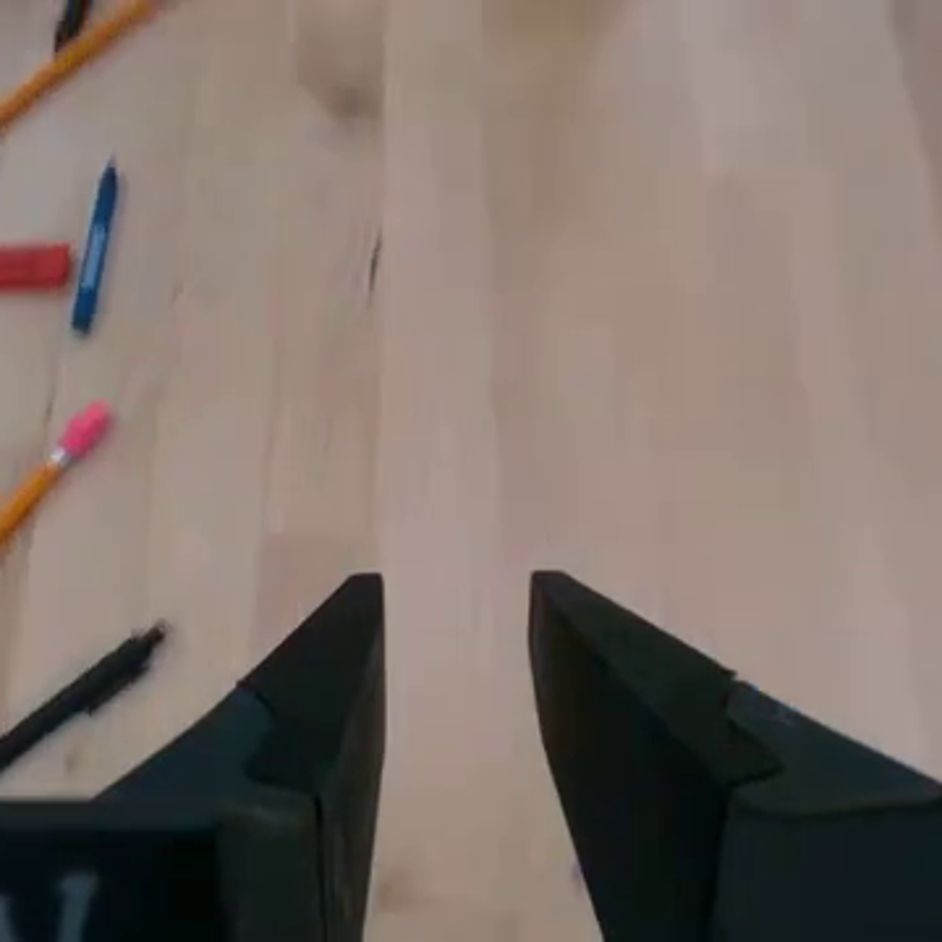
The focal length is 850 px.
If a wipe transition reveals the image starting from the right edge, is the gripper revealed after or before the small red eraser at <6, 265>?
Before.
If the black pen at <124, 665> must leave the photo by the nearest side, which way does it travel, left or right?
Left.
If this photo were flipped upside down, would the black pen at <124, 665> appear below the small red eraser at <6, 265>?
No.
